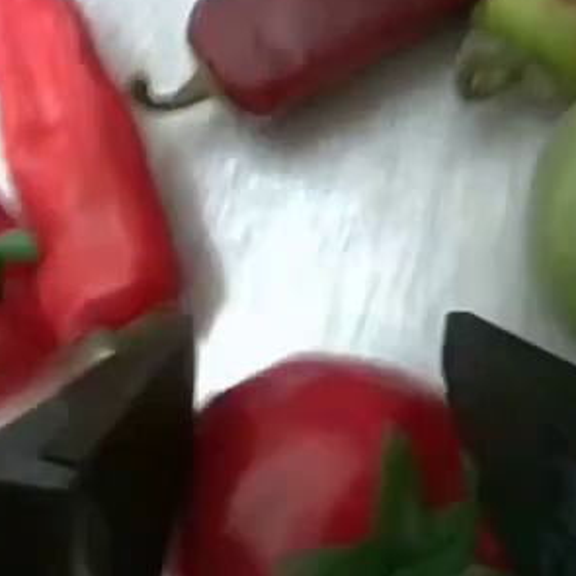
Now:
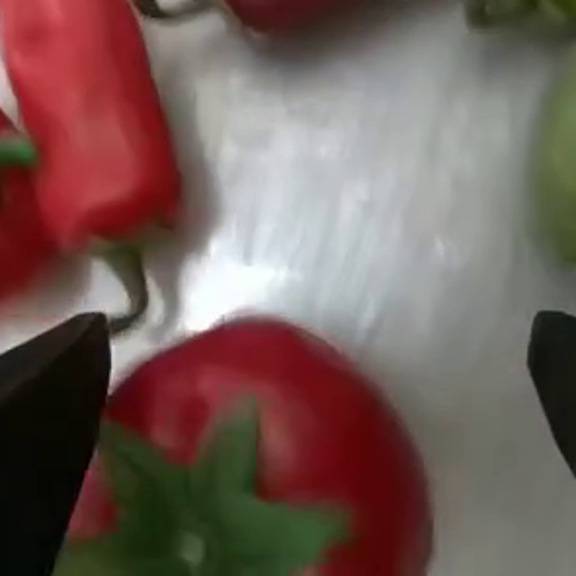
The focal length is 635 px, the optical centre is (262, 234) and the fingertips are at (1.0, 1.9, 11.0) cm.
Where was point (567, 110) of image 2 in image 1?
[562, 178]
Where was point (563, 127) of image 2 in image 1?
[559, 195]
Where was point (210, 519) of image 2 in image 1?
out of view
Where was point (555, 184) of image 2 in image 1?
[556, 251]
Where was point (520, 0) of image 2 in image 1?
[506, 74]
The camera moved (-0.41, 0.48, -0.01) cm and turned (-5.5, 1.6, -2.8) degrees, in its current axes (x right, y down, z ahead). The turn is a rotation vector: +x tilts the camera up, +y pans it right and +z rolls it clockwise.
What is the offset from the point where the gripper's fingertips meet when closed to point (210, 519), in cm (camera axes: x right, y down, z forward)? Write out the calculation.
Same point in image 1: out of view, so can't triangulate
Estimated depth ≈ 10.0 cm
Right of the camera = (x - centre x) × depth / focal length = (210 - 262) × 10.0 / 635 = -0.8 cm
Down from the camera = (y - centre y) × depth / focal length = (519 - 234) × 10.0 / 635 = 4.5 cm
From the fingertips = (right, down, depth) - fingertips = (-0.8, 4.5, 10.0) - (1.0, 1.9, 11.0) = (-1.8, 2.6, -1.0) cm
If I closed now, would that point be between the fingertips? no
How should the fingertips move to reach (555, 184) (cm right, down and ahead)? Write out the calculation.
Same point in image 1: (556, 251)
Lens distortion: small
Corrected for the turn = (556, 251) rotated by (5.5, -1.6, 2.8) degrees = (535, 204)
Parallax in x = 535 - 555 = -20 px
Pixels from centre = 535 - 262 = 273 px
Depth = (focal length × move right - pixels from centre × move ahead) / parallax = (635 × (-0.41) - 273 × (-0.01)) / (-20) = (-260.35 - (-2.73)) / (-20) = -257.62 / (-20) = 12.9 cm
Right of the camera = (x - centre x) × depth / focal length = (555 - 262) × 12.9 / 635 = 6.0 cm
Down from the camera = (y - centre y) × depth / focal length = (184 - 234) × 12.9 / 635 = -1.0 cm
From the fingertips = (right, down, depth) - fingertips = (6.0, -1.0, 12.9) - (1.0, 1.9, 11.0) = (5.0, -2.9, 1.9) cm
If I closed now, would that point be between the fingertips? no
